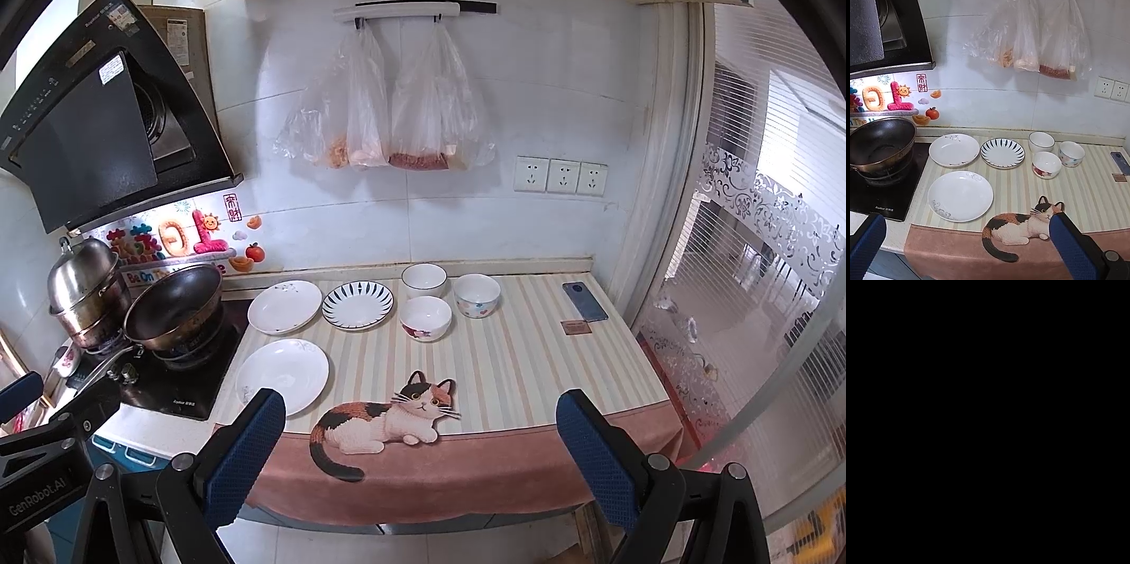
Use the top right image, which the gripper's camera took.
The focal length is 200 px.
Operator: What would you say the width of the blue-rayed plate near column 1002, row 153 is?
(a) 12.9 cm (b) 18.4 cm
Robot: b
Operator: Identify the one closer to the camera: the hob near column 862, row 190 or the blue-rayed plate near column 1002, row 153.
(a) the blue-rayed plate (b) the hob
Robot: b
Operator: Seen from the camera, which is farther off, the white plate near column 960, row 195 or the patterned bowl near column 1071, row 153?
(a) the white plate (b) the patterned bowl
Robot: b
